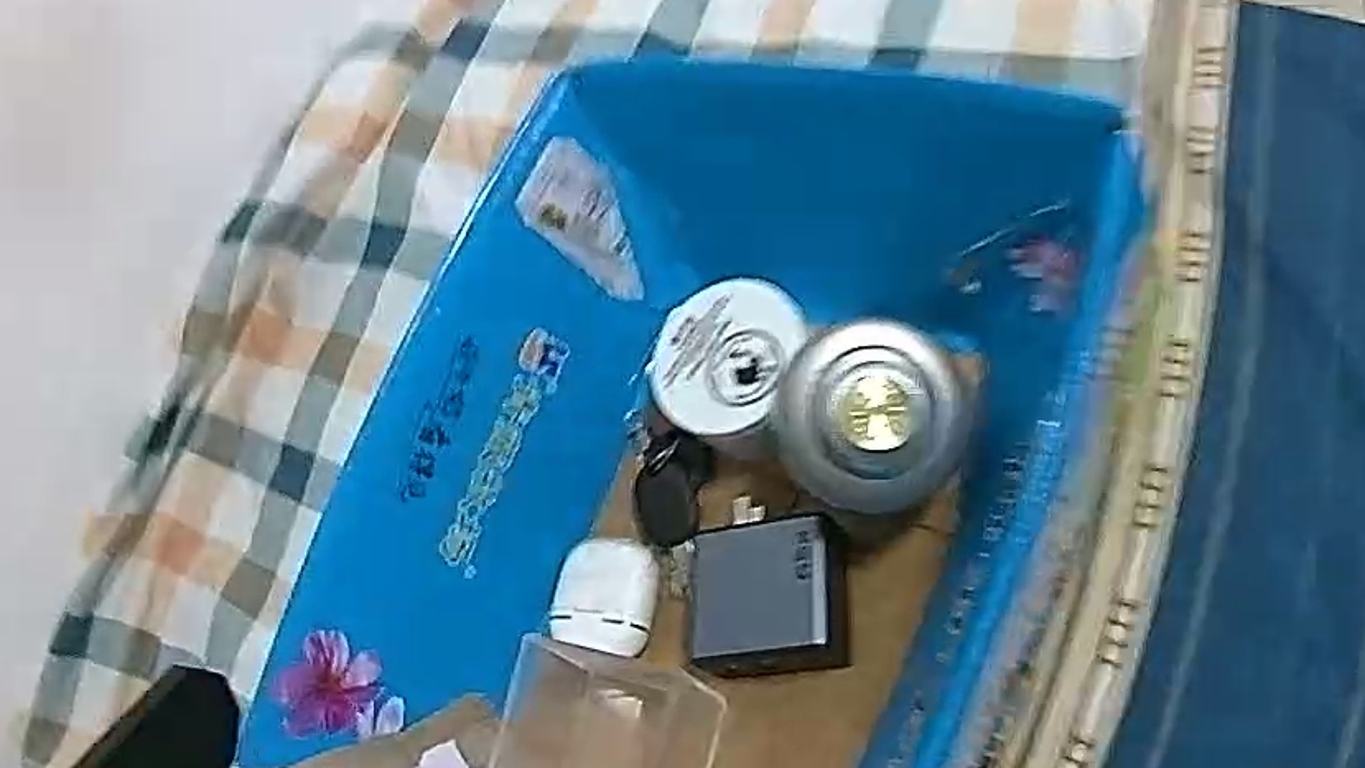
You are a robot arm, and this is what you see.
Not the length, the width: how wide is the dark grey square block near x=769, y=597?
6.3 cm.
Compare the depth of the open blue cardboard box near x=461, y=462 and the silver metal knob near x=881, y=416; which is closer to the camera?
The silver metal knob.
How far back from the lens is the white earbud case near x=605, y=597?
40.2 cm.
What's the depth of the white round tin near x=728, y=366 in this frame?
39.2 cm.
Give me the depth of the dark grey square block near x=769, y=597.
36.8 cm.
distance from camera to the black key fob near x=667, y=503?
42.0 cm.
